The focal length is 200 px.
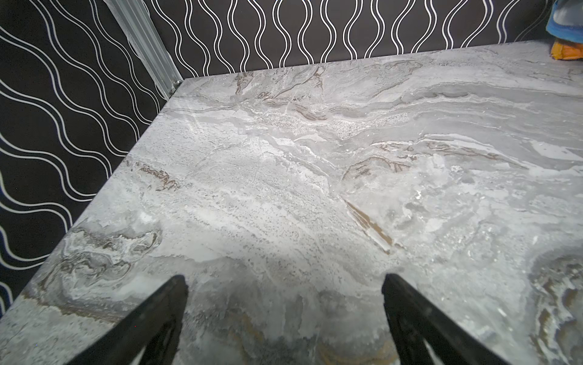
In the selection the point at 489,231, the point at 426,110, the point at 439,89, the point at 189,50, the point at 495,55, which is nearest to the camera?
the point at 489,231

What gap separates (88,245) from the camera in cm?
19.0

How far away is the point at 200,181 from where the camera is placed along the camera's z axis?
0.729 feet

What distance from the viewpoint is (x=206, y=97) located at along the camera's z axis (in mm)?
339

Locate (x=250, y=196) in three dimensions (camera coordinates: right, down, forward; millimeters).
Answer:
(-35, 21, 201)

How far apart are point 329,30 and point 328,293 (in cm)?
38.8

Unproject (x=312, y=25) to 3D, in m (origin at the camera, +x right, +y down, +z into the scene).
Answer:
(0.046, -0.242, 0.359)

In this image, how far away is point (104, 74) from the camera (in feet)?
1.034

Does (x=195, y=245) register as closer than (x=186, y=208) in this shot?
Yes

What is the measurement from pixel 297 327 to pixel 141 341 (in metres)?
0.093

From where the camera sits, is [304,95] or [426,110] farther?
[304,95]

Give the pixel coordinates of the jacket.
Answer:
(565,28)

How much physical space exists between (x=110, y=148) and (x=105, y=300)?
24.7 centimetres

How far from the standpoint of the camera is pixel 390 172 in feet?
0.641

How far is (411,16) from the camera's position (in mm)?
340

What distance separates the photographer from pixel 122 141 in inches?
13.38

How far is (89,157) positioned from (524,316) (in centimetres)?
46.3

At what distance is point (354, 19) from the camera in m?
0.348
